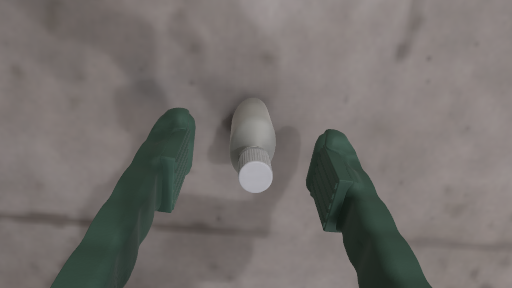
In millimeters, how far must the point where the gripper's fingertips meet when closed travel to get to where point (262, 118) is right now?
17

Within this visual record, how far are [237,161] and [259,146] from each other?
0.015 metres

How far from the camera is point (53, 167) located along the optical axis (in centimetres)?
23.5

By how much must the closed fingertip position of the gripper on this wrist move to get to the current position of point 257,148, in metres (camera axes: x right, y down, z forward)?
(0.002, -0.002, -0.016)

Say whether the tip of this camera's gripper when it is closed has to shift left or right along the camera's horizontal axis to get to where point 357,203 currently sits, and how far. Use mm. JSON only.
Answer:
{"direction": "right", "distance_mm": 38}

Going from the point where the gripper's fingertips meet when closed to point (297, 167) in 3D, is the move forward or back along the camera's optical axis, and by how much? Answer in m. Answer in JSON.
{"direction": "forward", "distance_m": 0.065}

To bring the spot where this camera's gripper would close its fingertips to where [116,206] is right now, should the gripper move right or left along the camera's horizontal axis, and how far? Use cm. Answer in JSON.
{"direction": "left", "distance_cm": 3.9}

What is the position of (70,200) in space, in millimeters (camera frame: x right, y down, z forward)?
(-120, 37, 242)

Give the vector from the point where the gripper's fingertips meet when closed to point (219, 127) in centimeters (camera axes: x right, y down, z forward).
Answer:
(-2.1, -1.4, 5.5)

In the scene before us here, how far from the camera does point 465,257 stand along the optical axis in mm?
267

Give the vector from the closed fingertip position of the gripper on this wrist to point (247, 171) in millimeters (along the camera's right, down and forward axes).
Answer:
(-2, 7, -32)

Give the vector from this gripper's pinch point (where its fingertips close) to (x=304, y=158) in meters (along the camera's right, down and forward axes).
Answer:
(0.033, 0.005, 0.063)

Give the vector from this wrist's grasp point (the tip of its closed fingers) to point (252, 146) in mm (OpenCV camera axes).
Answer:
(0, -3, -16)

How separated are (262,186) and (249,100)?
82 millimetres

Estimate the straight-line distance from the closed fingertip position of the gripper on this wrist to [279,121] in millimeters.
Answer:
60

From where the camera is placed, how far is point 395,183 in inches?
9.75

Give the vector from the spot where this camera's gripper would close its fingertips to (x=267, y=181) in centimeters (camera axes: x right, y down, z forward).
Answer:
(0.6, 1.1, -3.0)

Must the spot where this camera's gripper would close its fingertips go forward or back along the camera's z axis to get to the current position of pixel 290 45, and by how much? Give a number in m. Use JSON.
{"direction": "forward", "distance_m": 0.042}

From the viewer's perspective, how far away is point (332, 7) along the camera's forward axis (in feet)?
0.700
